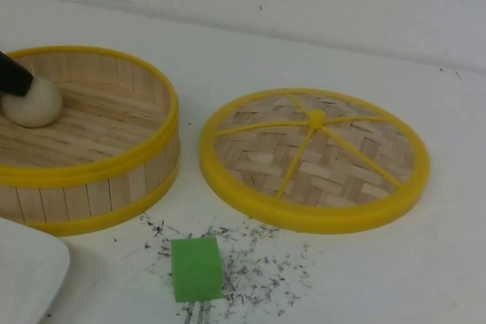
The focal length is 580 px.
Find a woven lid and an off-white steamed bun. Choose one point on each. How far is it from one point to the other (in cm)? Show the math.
Woven lid: pixel (315, 160), depth ≈ 52.6 cm
Off-white steamed bun: pixel (32, 110), depth ≈ 54.5 cm
Difference across the image ≈ 26.7 cm
Depth difference = 54.5 − 52.6 = 1.9 cm
Straight-line distance = √(difference across the image² + depth difference²) = √(26.7² + 1.9²) = 26.8 cm
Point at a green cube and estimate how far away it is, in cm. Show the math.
Position in the image: (197, 256)
Opposite edges: (195, 238), (198, 301)
Size in the image = √((198 − 195)² + (301 − 238)²) = 63 px
True size ≈ 4.7 cm
Depth = focal length × true size ÷ size in the image = 580 × 4.7 ÷ 63 = 43.3 cm
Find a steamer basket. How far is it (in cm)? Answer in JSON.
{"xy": [69, 176], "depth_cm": 45.3}
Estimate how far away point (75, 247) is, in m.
0.482
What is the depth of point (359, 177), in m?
0.517
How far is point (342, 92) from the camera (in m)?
0.676
